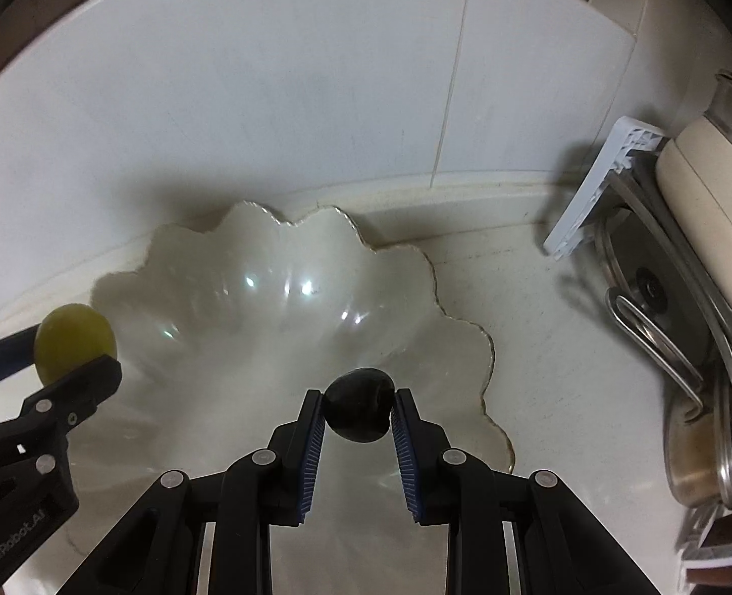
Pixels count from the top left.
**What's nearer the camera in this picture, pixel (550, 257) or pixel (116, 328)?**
pixel (116, 328)

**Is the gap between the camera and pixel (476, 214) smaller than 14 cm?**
no

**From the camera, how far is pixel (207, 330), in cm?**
approximately 21.1 cm

